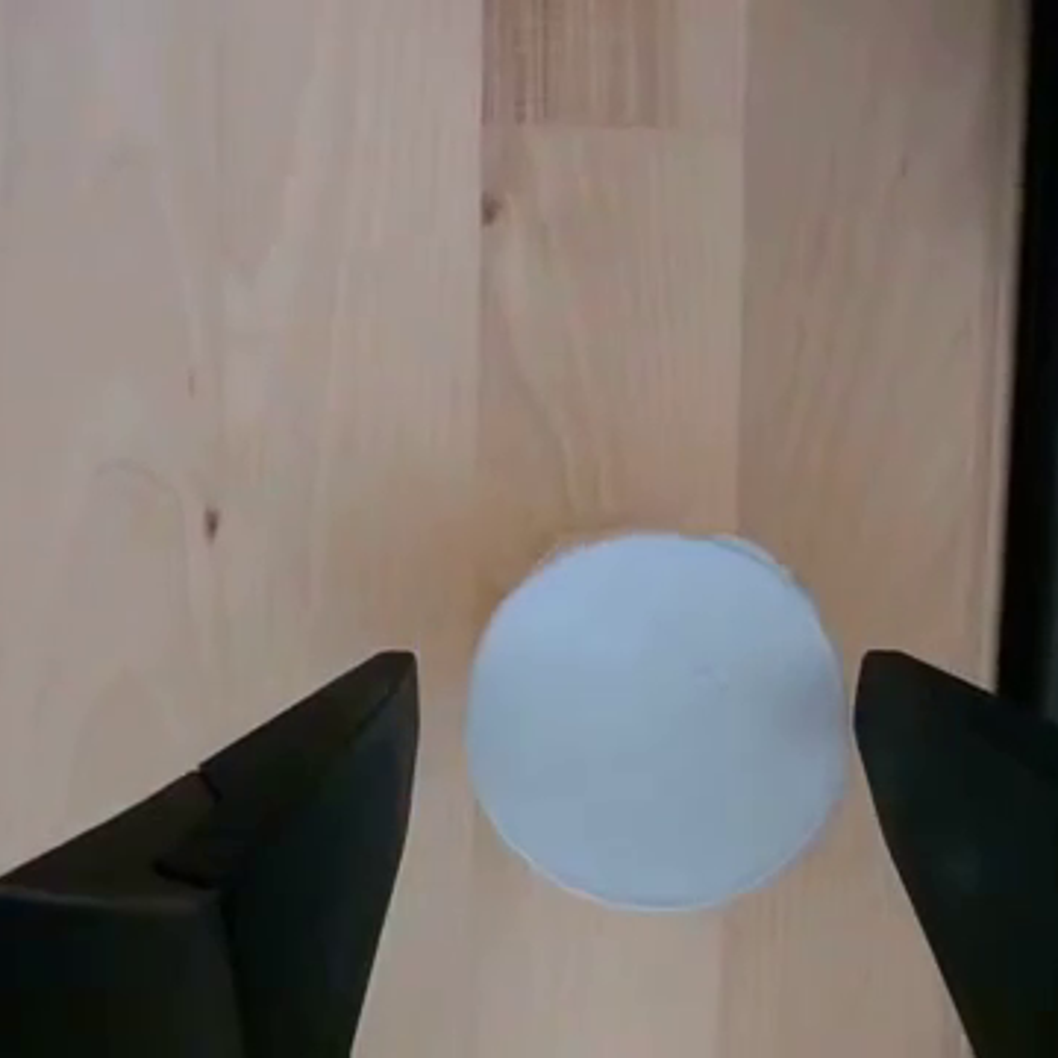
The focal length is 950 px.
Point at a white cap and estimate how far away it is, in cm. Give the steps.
Pixel: (656, 771)
Opposite edges: (656, 533), (656, 909)
Span in pixels = 909 - 533 = 376 px
Physical span ≈ 4.4 cm
Depth = focal length × physical span / span in pixels = 950 × 4.4 / 376 = 11.1 cm
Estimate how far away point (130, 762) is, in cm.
17.8
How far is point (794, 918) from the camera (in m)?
0.18
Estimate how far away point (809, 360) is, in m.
0.17
